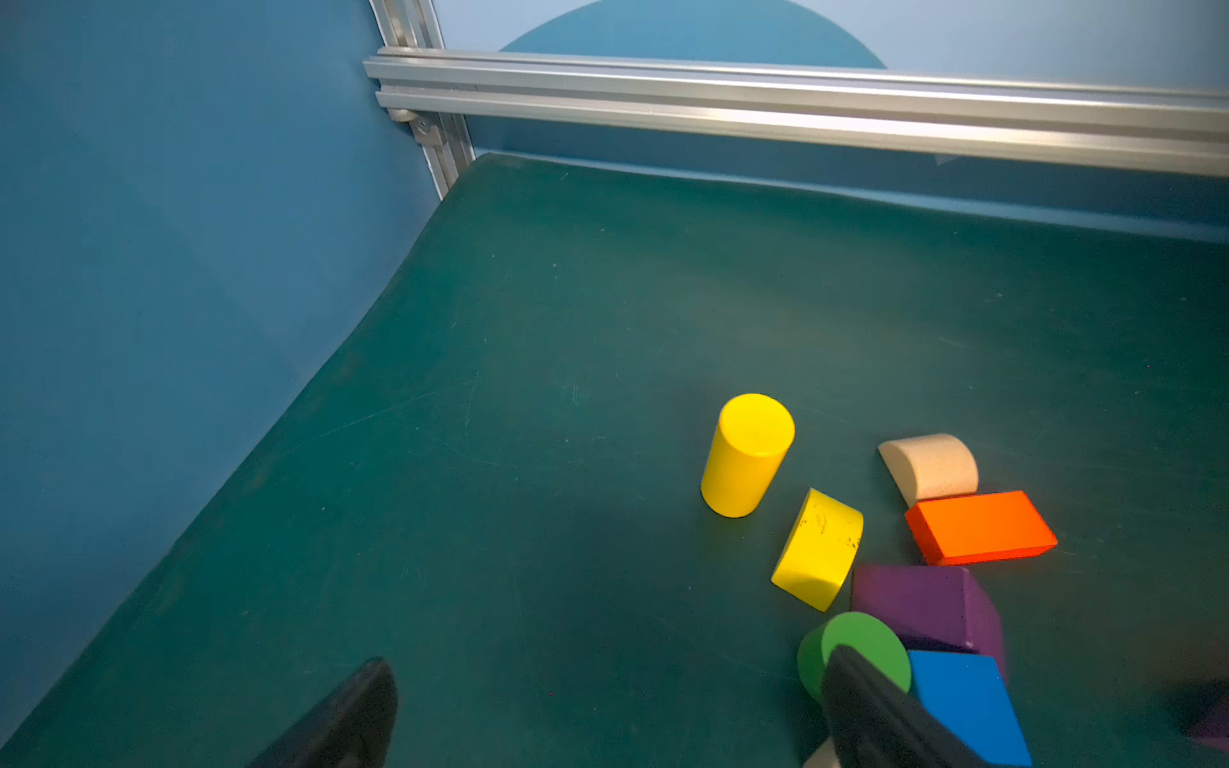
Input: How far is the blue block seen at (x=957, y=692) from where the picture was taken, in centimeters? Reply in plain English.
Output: The estimated depth of the blue block seen at (x=957, y=692) from the camera is 14.5 cm.
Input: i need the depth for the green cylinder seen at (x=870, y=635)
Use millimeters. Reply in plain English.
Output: The distance from the camera to the green cylinder seen at (x=870, y=635) is 155 mm.
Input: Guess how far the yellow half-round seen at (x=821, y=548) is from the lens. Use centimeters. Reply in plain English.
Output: Relative to the camera, the yellow half-round seen at (x=821, y=548) sits at a depth of 18.8 cm.
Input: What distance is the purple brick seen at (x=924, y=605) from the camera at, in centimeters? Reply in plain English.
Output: In this image, the depth of the purple brick seen at (x=924, y=605) is roughly 16.8 cm.
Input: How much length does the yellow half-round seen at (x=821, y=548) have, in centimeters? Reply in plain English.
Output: Physically, the yellow half-round seen at (x=821, y=548) is about 4.6 cm in length.
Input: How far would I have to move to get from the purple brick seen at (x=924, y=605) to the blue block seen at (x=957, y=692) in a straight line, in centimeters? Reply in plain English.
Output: The Euclidean distance from the purple brick seen at (x=924, y=605) to the blue block seen at (x=957, y=692) measures 3.0 cm.
